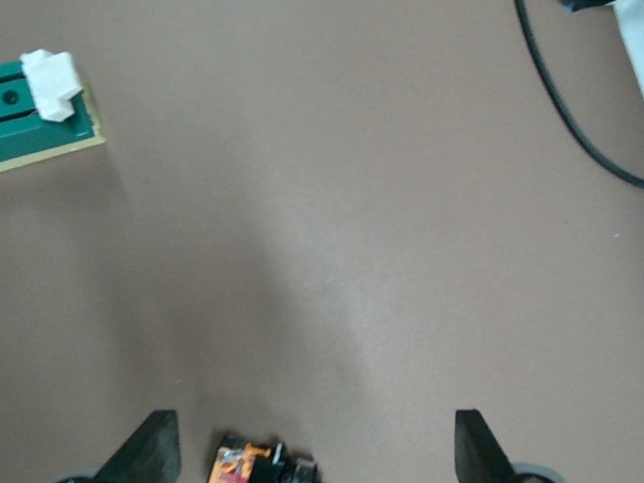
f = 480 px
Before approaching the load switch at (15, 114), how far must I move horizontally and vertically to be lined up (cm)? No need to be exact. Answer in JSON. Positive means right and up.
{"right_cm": -18, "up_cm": 13}
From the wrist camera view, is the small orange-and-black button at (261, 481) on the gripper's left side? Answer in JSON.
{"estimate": true}
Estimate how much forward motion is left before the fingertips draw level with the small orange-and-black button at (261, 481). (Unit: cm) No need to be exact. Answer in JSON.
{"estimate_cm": 12}
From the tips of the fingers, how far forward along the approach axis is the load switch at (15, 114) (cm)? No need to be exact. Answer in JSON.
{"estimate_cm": 12}
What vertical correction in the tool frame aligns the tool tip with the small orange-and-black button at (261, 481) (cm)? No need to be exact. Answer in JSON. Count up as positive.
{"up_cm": -9}
